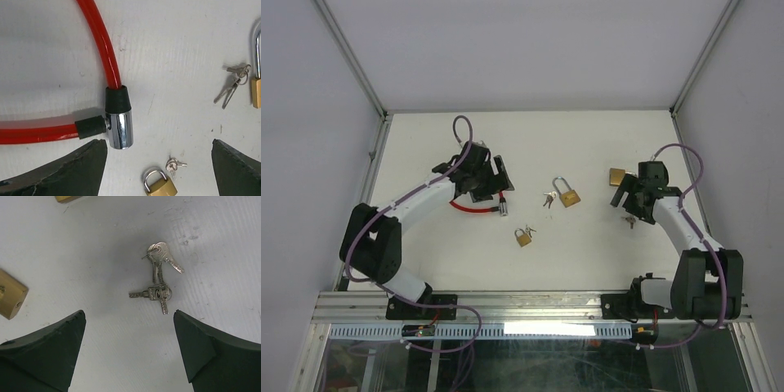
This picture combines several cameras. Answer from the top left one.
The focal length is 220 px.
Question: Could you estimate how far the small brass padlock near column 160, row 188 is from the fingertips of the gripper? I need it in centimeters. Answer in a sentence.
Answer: I estimate 14.5cm.

